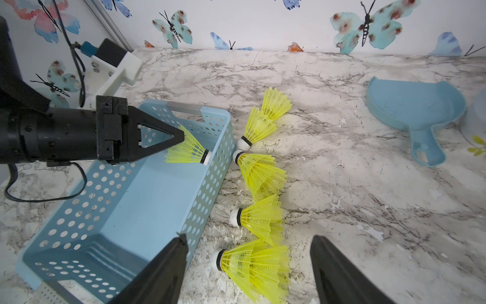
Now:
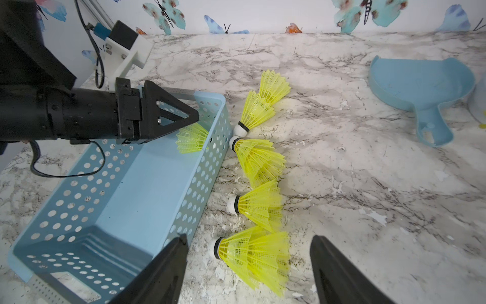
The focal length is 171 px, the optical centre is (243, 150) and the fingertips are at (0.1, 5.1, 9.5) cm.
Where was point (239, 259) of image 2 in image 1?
[242, 271]
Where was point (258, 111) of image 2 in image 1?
[261, 127]
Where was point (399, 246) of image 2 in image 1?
[395, 262]
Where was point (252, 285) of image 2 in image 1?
[253, 297]
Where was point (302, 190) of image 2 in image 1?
[302, 204]
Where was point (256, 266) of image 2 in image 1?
[257, 279]
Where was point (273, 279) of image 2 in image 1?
[274, 292]
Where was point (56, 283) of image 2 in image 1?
[63, 291]
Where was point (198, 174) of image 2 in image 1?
[203, 187]
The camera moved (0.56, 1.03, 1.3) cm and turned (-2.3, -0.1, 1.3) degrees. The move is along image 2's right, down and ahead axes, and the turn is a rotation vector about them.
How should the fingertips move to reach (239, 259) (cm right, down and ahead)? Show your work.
Same point in image 1: (242, 271)
Lens distortion: small
Corrected for the turn = (242, 271) rotated by (2.3, 0.1, -1.3) degrees = (245, 261)
Disparity in x = 245 − 239 = 6 px, too small to triangulate
Estimated depth ≈ 20.4 cm
Right of the camera ≈ -0.5 cm
Down from the camera ≈ 12.1 cm
From the fingertips = (right, down, depth) − fingertips = (-0.5, 12.1, 20.4) − (0.1, 5.1, 9.5) = (-0.6, 7.0, 10.9) cm
If I closed now, would that point be between the fingertips? no
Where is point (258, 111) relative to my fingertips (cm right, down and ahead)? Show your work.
Same point in image 1: (261, 127)
Lens distortion: small
Corrected for the turn = (261, 127) rotated by (2.3, 0.1, -1.3) degrees = (261, 120)
Disparity in y = 120 − 111 = 9 px, too small to triangulate
Estimated depth ≈ 30.6 cm
Right of the camera ≈ 2.7 cm
Down from the camera ≈ -6.6 cm
From the fingertips = (right, down, depth) − fingertips = (2.7, -6.6, 30.6) − (0.1, 5.1, 9.5) = (2.6, -11.7, 21.1) cm
If I closed now, would that point be between the fingertips? no
